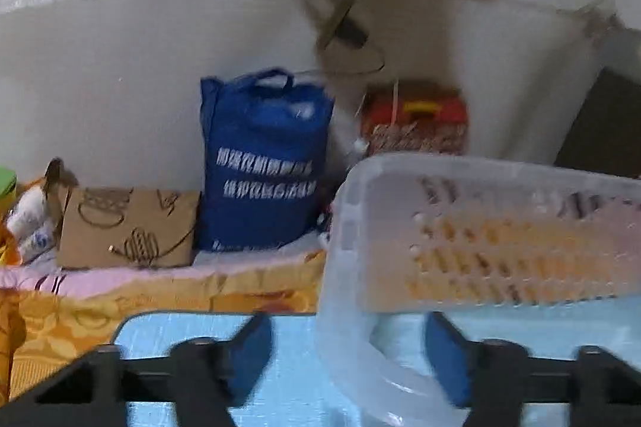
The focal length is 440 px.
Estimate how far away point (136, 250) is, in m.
0.86
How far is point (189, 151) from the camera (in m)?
0.94
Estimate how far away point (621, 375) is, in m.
0.08
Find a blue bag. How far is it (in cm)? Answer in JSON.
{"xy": [263, 130], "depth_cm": 82.8}
